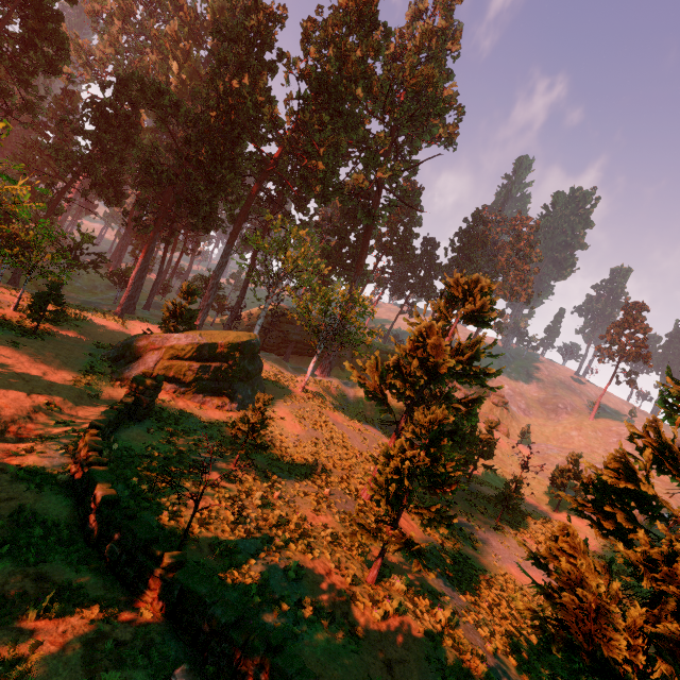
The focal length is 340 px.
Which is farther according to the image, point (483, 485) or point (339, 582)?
point (483, 485)

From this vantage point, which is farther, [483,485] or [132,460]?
[483,485]

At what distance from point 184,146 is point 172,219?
8.98 metres

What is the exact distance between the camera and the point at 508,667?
10273mm

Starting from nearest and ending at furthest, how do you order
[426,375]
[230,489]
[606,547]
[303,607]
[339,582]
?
[303,607]
[339,582]
[230,489]
[426,375]
[606,547]

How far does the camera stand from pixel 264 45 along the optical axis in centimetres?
3697

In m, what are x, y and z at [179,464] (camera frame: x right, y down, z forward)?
(-6.44, 5.00, 13.61)

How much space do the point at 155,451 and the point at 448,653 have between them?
12.3m

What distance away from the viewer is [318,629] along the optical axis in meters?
8.36

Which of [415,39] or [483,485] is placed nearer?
[483,485]

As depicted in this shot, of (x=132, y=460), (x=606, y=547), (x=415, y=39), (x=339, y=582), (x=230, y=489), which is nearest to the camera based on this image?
(x=339, y=582)

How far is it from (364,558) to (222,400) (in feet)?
43.4

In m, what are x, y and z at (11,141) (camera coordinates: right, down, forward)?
(-65.95, -39.74, 68.19)

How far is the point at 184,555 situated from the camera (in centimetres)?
749

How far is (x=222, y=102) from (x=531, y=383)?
79.6 m

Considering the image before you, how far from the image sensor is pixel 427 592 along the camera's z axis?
1226cm

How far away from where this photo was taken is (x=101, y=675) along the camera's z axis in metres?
5.52

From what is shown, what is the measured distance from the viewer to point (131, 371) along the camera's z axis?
66.2 feet

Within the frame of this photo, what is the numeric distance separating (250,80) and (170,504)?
38.7 m

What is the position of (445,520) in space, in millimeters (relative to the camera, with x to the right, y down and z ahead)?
(3316, 5649, 10664)

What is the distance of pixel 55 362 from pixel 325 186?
99.8 feet

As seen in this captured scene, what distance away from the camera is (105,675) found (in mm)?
5562

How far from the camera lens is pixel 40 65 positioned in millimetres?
33031
